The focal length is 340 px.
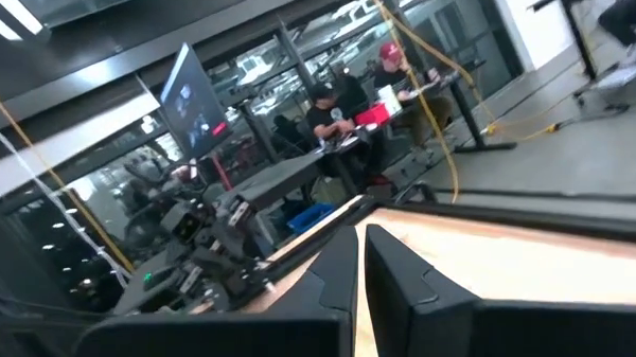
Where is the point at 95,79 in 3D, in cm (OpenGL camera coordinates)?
(-197.5, 87.8, -306.6)

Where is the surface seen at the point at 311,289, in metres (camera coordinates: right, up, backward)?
(-0.001, -0.021, -0.063)

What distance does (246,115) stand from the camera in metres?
1.676

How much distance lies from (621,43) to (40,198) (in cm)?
534.0

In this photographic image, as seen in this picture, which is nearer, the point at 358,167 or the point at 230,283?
the point at 230,283

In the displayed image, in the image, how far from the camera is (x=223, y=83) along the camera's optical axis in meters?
3.423

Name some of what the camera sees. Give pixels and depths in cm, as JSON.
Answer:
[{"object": "table", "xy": [282, 180], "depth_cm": 115.8}]

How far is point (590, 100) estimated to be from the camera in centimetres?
300.2

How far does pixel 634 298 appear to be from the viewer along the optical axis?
282 mm

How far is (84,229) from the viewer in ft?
10.591

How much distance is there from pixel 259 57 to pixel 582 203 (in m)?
3.002

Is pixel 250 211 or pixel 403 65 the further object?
pixel 403 65

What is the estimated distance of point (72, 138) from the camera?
3127 mm

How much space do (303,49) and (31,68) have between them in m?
2.416

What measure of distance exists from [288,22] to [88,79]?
1.963 meters

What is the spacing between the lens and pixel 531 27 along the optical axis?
4299mm

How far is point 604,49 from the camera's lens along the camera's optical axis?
350.7cm

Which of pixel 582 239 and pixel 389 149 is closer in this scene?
pixel 582 239
